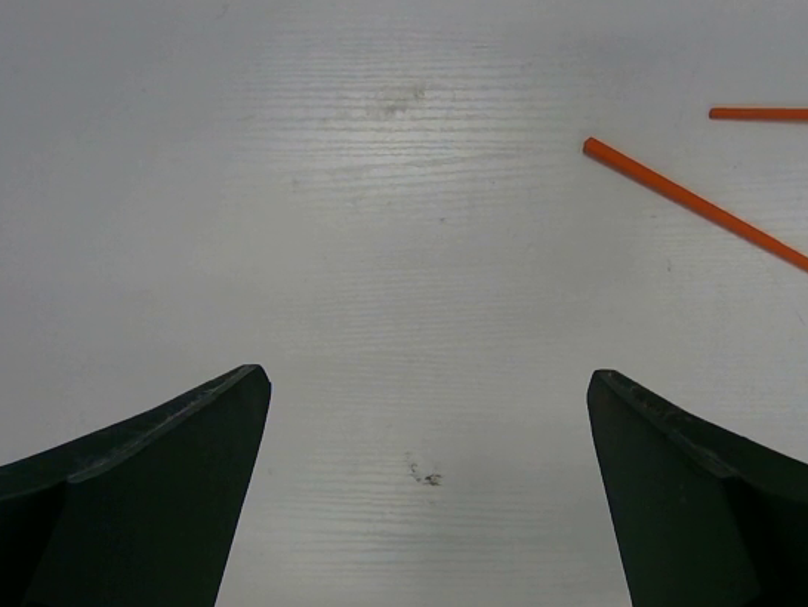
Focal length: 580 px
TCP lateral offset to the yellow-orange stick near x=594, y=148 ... 7.4cm right.
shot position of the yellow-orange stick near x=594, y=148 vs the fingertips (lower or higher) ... Higher.
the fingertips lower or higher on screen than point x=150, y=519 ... Higher.
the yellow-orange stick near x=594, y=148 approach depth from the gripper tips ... 15.4cm.
